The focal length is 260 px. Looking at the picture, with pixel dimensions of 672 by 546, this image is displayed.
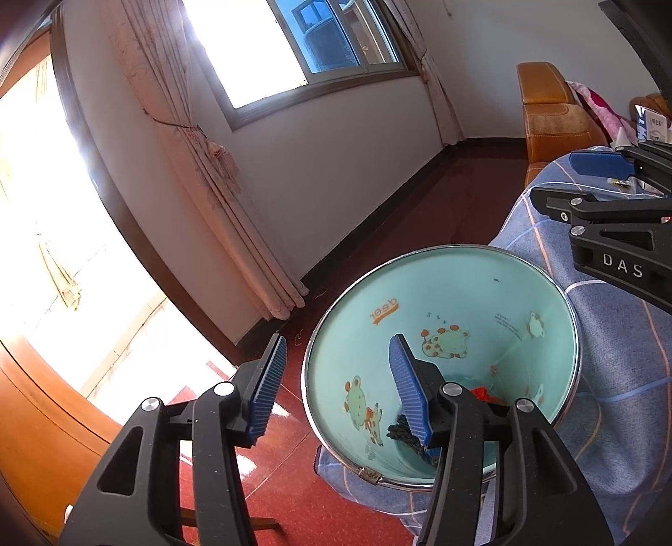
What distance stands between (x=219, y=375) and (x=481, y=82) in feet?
9.89

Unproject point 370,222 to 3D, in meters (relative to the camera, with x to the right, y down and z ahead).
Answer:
(0.207, -0.324, 1.547)

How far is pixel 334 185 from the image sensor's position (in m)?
1.31

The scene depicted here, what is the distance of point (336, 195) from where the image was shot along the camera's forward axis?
133.7 cm

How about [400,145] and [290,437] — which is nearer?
[290,437]

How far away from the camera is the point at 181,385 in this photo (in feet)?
3.85

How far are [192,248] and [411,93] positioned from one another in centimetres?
199.0

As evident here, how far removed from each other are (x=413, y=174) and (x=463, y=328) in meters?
1.81

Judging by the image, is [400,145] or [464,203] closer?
[464,203]

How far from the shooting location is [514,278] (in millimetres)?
204

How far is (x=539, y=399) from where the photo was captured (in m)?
0.16

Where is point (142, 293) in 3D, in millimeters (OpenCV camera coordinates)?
(-1819, 164, 1935)

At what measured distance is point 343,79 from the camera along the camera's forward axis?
1.23 metres

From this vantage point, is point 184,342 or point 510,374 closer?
point 510,374

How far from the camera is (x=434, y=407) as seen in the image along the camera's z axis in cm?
7.2

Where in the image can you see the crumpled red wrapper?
[483, 395]

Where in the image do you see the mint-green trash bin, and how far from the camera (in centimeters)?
(356, 366), 27.1 centimeters

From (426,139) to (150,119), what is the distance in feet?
6.61

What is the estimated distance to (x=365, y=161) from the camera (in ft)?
4.74
